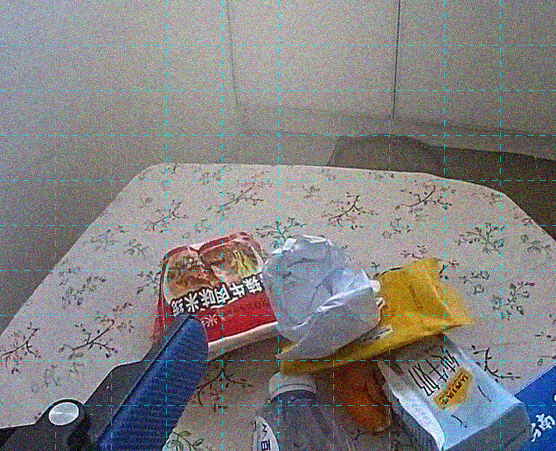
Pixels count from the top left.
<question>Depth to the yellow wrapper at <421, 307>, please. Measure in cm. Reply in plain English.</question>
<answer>It's 29.0 centimetres away.</answer>
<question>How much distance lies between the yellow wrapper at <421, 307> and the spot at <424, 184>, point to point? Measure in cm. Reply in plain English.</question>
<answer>About 22.4 centimetres apart.</answer>
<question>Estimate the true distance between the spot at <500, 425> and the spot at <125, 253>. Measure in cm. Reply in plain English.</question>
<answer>My estimate is 37.5 centimetres.</answer>
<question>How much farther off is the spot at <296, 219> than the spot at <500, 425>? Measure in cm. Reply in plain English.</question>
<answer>by 25.8 centimetres</answer>
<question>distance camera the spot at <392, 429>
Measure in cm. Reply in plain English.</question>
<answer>That's 27.9 centimetres.</answer>
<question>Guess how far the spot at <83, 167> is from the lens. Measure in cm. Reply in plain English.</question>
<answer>66.2 centimetres.</answer>
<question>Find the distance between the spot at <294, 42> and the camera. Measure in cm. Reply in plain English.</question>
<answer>96.2 centimetres or so.</answer>
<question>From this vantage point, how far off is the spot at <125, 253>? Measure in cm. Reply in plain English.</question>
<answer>The depth is 44.7 centimetres.</answer>
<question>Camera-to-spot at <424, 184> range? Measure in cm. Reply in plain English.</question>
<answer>Its depth is about 47.8 centimetres.</answer>
